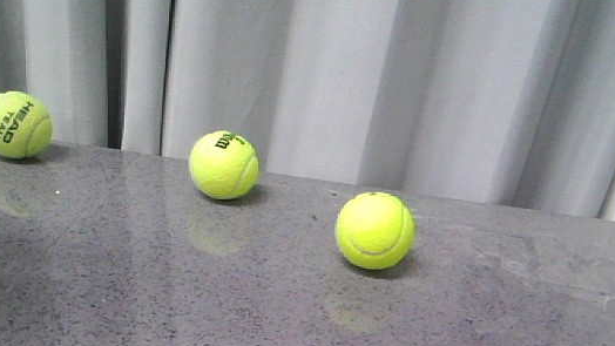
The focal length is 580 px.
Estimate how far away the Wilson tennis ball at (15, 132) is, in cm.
57.1
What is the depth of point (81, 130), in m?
0.66
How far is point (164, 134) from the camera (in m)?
0.67
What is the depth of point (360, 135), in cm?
66.0
